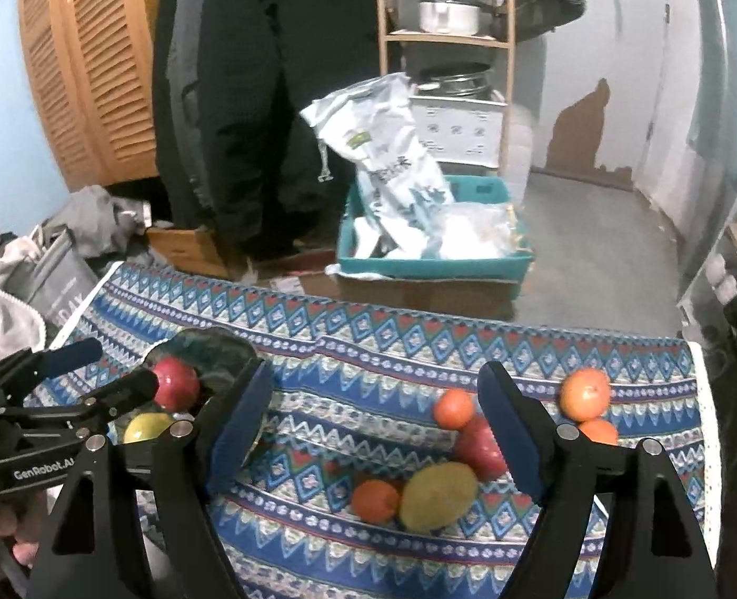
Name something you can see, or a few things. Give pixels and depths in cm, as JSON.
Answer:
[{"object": "yellow-green mango", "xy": [438, 496], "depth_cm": 24.9}, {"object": "yellow fruit", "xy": [146, 426], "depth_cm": 30.8}]

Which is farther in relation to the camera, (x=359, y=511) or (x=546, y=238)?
(x=546, y=238)

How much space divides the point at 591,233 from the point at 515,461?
1390mm

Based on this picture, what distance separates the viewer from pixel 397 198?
57.2 cm

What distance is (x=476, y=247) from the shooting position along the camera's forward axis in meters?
0.57

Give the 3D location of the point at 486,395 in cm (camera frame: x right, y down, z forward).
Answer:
(3.7, 3.1, 9.6)

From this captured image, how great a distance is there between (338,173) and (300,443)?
503 mm

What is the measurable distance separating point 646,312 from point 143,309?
141.8cm

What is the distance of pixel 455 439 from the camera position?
34.0cm

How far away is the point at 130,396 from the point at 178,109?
2.073 ft

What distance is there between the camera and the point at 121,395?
4.86 inches

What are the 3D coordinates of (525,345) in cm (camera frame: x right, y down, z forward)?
(20.3, 6.1, 38.6)

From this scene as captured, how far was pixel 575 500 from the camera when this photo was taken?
0.157 ft

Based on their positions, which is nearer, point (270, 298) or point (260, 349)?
point (260, 349)

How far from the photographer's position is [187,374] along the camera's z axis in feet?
1.24

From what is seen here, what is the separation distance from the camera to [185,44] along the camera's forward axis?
0.41 m

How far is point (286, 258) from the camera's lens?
0.90m

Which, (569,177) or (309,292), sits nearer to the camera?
(309,292)
